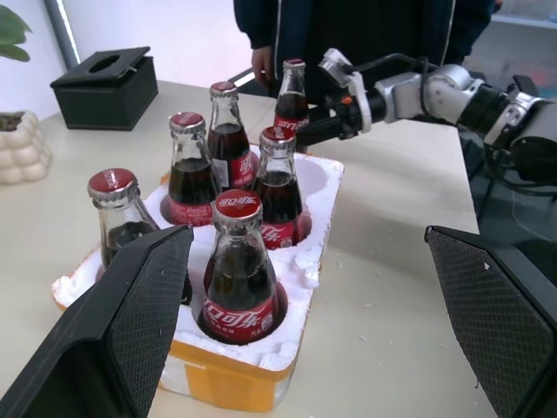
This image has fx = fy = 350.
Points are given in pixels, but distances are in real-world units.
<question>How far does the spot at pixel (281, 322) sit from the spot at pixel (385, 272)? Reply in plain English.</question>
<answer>My estimate is 19.4 centimetres.</answer>
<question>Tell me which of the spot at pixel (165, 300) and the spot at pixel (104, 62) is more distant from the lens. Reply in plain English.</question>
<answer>The more distant is the spot at pixel (104, 62).</answer>
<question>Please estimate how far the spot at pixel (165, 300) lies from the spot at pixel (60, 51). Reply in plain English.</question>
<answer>That's roughly 112.4 centimetres.</answer>
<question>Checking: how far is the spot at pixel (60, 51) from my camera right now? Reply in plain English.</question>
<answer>Approximately 93.5 centimetres.</answer>
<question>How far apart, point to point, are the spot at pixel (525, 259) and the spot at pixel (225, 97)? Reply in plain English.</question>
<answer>About 31.0 centimetres, straight-line.</answer>
